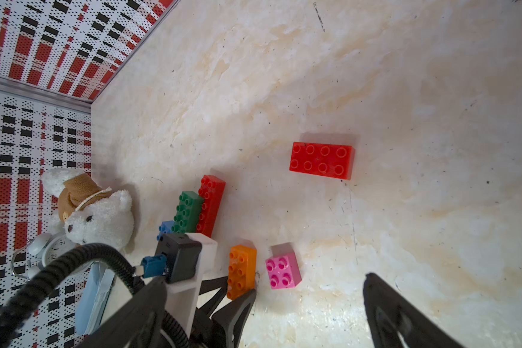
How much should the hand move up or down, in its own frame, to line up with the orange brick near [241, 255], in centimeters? It's 11.5 cm down in the gripper's frame.
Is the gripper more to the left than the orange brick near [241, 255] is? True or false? False
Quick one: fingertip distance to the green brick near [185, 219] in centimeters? That's about 23.8 cm.
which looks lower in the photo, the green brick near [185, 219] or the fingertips The fingertips are lower in the photo.
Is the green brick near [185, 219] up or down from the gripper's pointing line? It's down.
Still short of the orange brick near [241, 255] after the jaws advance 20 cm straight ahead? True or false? False
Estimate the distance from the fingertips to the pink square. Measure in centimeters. Looks like 14.7 cm.
